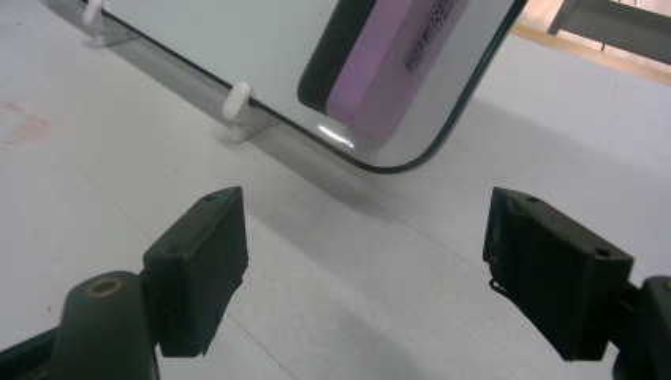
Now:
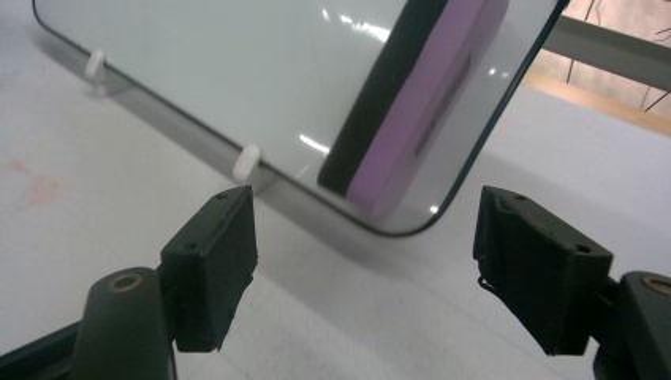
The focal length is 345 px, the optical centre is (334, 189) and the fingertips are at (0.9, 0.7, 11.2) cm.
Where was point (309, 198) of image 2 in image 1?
[303, 144]
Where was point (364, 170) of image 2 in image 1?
[345, 76]
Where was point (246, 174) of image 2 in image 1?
[235, 112]
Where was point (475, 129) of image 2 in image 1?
[470, 63]
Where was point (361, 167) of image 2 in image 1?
[342, 73]
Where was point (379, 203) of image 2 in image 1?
[362, 118]
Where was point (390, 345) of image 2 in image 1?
[378, 285]
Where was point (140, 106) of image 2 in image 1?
[138, 57]
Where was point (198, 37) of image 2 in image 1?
out of view
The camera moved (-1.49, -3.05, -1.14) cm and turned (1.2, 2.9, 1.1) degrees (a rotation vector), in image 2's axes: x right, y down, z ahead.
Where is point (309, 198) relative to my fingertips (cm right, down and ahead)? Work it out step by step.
In image 1: (303, 144)
Lens distortion: small
Without the rotation = (303, 144) rotated by (-1.2, -2.9, -1.1) degrees = (285, 152)
Shift in y = 152 - 198 = -46 px
Pixels from centre = 152 - 189 = -37 px
Depth = (focal length × move down - pixels from centre × move ahead) / shift = (345 × (-3.05) - (-37) × (-1.14)) / (-46) = (-1052.25 - 42.18) / (-46) = -1094.43 / (-46) = 23.8 cm
Right of the camera = (x - centre x) × depth / focal length = (309 - 334) × 23.8 / 345 = -1.7 cm
Down from the camera = (y - centre y) × depth / focal length = (198 - 189) × 23.8 / 345 = 0.6 cm
From the fingertips = (right, down, depth) - fingertips = (-1.7, 0.6, 23.8) - (0.9, 0.7, 11.2) = (-2.6, -0.1, 12.6) cm
If I closed now, would that point be between the fingertips? no
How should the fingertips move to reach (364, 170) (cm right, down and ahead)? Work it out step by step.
In image 1: (345, 76)
Lens distortion: small
Without the rotation = (345, 76) rotated by (-1.2, -2.9, -1.1) degrees = (325, 84)
Shift in y = 84 - 170 = -86 px
Pixels from centre = 84 - 189 = -105 px
Depth = (focal length × move down - pixels from centre × move ahead) / shift = (345 × (-3.05) - (-105) × (-1.14)) / (-86) = (-1052.25 - 119.7) / (-86) = -1171.95 / (-86) = 13.6 cm
Right of the camera = (x - centre x) × depth / focal length = (364 - 334) × 13.6 / 345 = 1.2 cm
Down from the camera = (y - centre y) × depth / focal length = (170 - 189) × 13.6 / 345 = -0.7 cm
From the fingertips = (right, down, depth) - fingertips = (1.2, -0.7, 13.6) - (0.9, 0.7, 11.2) = (0.3, -1.4, 2.4) cm
If I closed now, would that point be between the fingertips? no
